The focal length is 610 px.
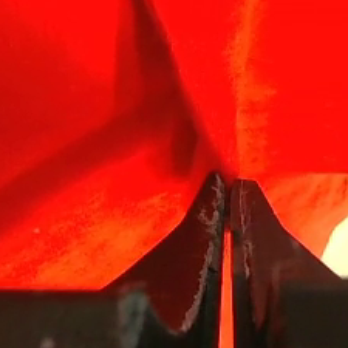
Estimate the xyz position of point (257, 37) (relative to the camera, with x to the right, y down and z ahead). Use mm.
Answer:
(23, -38, 166)

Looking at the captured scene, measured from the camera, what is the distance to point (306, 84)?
180 millimetres

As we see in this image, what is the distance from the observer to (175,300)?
0.077 m

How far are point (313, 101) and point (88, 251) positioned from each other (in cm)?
8.0

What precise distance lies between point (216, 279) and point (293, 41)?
0.106 metres

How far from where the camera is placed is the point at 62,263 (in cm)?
15.4

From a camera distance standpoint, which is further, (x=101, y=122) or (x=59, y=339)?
(x=101, y=122)

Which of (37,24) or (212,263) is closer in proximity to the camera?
(212,263)

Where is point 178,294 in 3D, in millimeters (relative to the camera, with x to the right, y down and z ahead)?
(1, 15, 79)

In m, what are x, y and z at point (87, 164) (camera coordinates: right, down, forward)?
(-0.019, -0.002, 0.143)

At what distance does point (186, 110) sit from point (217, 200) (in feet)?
0.129

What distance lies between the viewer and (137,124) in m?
0.148

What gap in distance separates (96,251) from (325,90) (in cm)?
8.3

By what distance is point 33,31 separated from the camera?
0.114 meters

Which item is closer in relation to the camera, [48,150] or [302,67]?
[48,150]

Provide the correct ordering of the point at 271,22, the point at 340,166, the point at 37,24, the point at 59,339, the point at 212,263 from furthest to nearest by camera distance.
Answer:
the point at 340,166 > the point at 271,22 > the point at 37,24 > the point at 212,263 > the point at 59,339

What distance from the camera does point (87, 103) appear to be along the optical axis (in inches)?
5.24

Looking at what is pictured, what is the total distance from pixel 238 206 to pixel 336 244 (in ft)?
0.854

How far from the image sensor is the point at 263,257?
9.2cm

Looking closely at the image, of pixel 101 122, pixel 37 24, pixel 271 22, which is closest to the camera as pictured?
pixel 37 24

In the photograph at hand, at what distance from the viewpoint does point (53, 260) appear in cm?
15.1

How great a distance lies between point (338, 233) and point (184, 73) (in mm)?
236

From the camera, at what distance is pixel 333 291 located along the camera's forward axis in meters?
0.034
